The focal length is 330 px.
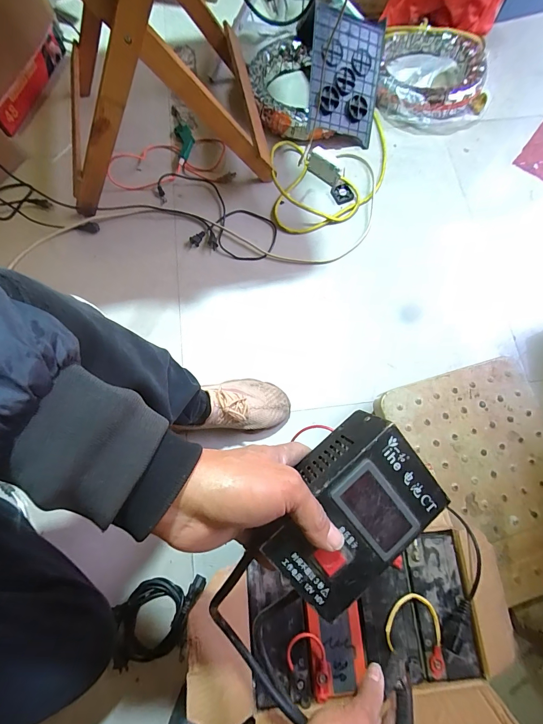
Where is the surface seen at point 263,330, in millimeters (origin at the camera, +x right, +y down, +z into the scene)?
(-20, -81, 849)

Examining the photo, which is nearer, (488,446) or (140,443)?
(140,443)

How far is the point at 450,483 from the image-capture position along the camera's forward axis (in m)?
0.605

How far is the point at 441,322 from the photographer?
0.805m

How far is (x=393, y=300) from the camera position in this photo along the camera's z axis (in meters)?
0.821

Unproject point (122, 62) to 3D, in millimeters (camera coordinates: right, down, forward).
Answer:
(-257, -515, 563)

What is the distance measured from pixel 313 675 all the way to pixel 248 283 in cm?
74.4

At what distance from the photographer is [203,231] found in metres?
0.854

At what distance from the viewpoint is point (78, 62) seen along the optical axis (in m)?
0.849

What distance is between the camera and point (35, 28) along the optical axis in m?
0.870

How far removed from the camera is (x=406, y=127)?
0.952 m

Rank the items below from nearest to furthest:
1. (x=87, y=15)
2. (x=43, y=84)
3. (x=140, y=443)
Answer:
(x=140, y=443)
(x=87, y=15)
(x=43, y=84)

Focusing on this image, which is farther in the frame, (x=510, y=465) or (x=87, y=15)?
(x=87, y=15)

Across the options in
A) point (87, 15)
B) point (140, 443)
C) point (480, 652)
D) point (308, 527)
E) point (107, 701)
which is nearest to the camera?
point (140, 443)

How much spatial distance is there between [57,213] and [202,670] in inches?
39.21

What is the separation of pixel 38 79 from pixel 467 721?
1.589 metres

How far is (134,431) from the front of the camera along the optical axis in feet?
0.649

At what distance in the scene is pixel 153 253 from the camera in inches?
32.44

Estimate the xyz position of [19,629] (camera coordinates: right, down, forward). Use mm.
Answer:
(-322, 343, 420)

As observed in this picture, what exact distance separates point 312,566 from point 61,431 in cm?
20.5

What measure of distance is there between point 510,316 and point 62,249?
1.164 m

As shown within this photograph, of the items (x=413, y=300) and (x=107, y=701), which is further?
(x=413, y=300)

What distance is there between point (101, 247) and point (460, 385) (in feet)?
2.954
